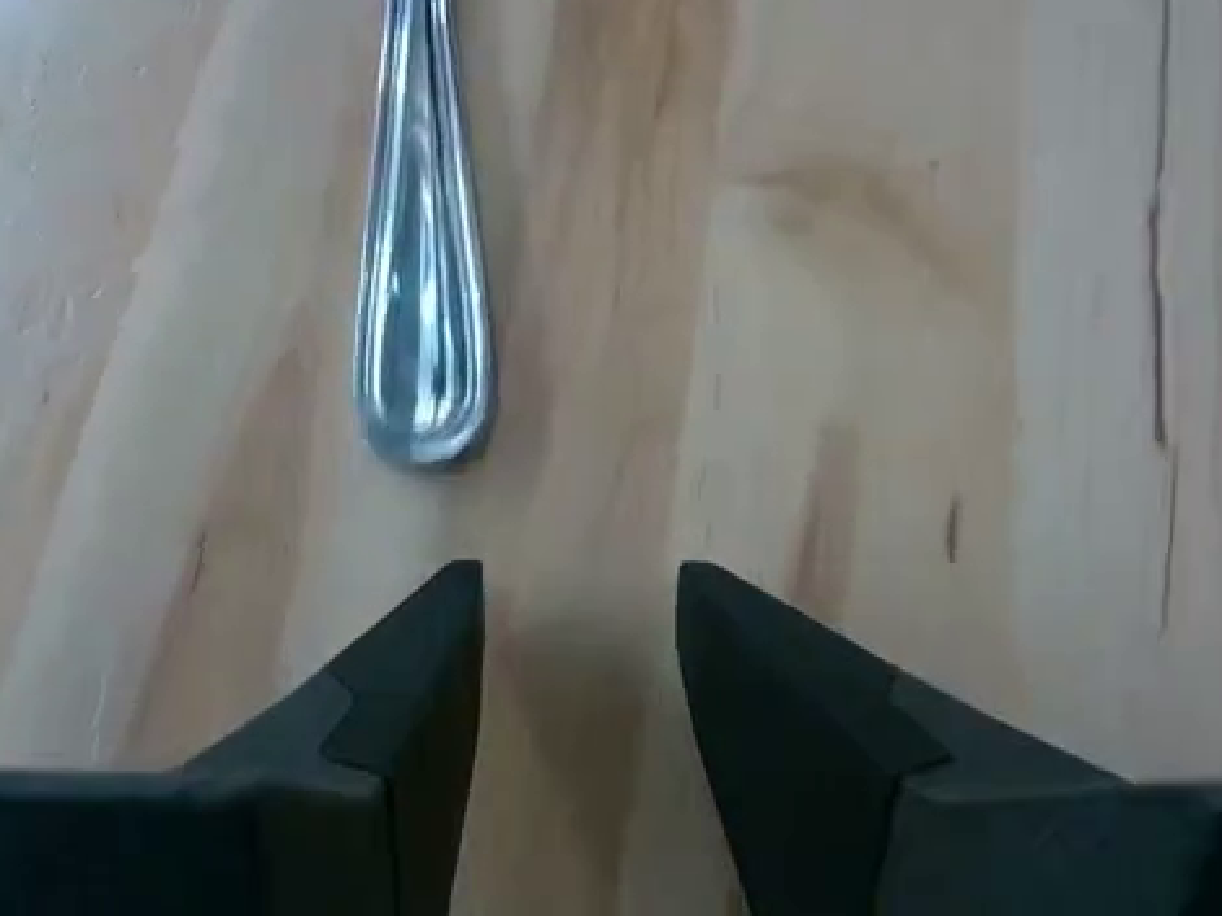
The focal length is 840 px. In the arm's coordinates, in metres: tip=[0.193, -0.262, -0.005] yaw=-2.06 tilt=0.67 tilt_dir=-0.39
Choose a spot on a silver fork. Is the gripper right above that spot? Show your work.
Silver fork: at (426, 382)
Going straight down, the gripper lands at: (575, 611)
Error right in the picture ~ -0.021 m
Error up in the picture ~ 0.034 m
Picture right, in the arm's axes = (cos(yaw), sin(yaw)) = (cos(-2.06), sin(-2.06)) = (-0.470, -0.883)
Picture up, in the arm's axes = (-sin(yaw), cos(yaw)) = (0.883, -0.470)
Move = error right * picture right + error up * picture up = -0.021 * (-0.470, -0.883) + 0.034 * (0.883, -0.470) = (0.040, 0.003) m
Goal = tip + move = (0.193, -0.262) + (0.040, 0.003) = (0.233, -0.259) m
Distance to move = sqrt(0.040**2 + 0.003**2) = 0.040 m
Lined up (within 0.02 m)? 0.040 >= 0.02, so no
